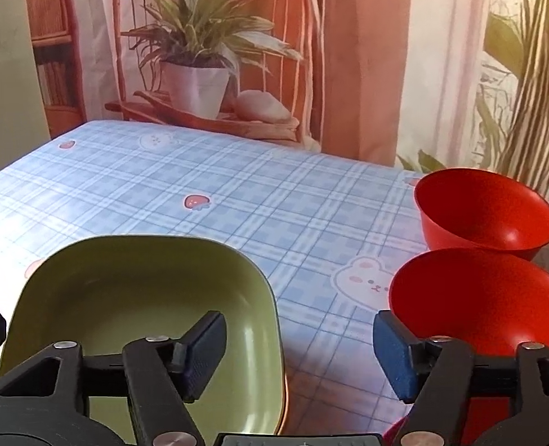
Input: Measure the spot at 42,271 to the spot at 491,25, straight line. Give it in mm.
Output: 498 mm
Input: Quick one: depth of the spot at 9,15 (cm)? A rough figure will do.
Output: 88 cm
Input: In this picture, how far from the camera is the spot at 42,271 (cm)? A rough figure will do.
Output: 20 cm
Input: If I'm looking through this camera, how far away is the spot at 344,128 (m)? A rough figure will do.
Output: 0.59 m
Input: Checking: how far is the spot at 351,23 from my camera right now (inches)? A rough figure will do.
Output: 19 in
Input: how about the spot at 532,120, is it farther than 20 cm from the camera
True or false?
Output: true
